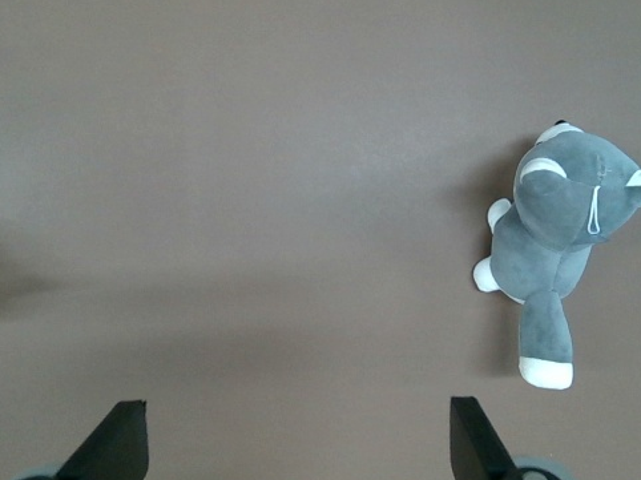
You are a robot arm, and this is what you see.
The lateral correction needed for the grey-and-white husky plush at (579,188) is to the right.
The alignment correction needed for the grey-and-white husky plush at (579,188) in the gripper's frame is 242 mm right and 53 mm up.
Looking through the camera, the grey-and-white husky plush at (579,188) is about 475 mm away.
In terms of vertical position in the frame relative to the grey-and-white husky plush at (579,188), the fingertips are further down.
